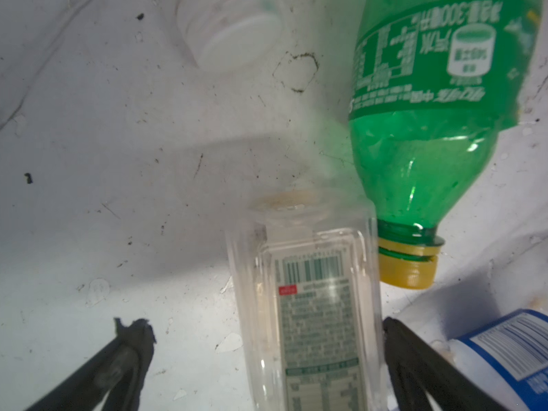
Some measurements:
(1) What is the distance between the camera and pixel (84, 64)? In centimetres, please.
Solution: Around 12 cm.
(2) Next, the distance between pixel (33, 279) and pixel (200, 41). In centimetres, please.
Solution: Around 15 cm.
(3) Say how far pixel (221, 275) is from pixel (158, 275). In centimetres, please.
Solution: Around 4 cm.
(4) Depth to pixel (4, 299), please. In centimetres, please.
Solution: Around 13 cm.
